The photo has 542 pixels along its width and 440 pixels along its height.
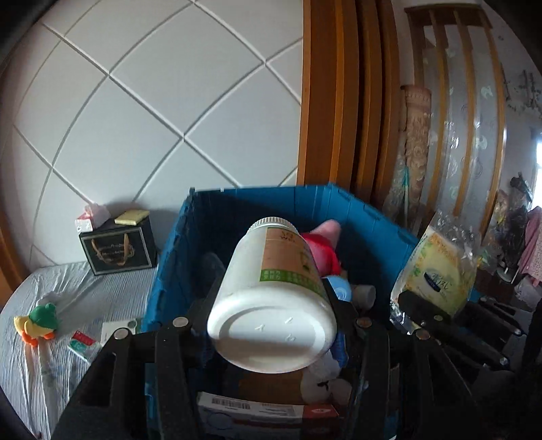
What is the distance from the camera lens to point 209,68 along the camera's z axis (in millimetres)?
555

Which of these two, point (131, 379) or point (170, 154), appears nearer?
point (131, 379)

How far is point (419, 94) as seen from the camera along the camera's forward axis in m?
0.71

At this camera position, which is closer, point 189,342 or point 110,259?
point 189,342

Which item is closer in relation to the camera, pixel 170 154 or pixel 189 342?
pixel 189 342

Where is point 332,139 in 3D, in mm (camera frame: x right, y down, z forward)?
(242, -347, 731)

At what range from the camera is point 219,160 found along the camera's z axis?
28.74 inches

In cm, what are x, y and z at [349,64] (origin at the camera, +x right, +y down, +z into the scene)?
(29.8, -62.0, 56.0)

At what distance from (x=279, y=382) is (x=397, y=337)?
0.17 m

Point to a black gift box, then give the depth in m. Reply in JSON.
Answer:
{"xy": [117, 250], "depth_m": 0.583}

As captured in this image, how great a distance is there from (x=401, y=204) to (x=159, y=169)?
117.5cm

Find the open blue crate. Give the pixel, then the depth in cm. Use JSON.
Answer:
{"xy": [257, 200], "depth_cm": 57.0}

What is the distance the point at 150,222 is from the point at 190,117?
16.70 inches

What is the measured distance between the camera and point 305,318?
0.07 meters

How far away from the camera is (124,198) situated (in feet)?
2.11

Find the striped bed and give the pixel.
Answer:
[34,366]

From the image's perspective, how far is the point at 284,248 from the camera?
0.10 metres

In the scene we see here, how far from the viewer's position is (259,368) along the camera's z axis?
0.266 feet

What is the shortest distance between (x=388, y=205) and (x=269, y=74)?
32.27 inches

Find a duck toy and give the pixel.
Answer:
(37, 323)

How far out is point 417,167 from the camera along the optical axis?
0.90 meters

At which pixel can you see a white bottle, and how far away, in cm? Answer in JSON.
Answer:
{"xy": [274, 298], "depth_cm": 7.1}
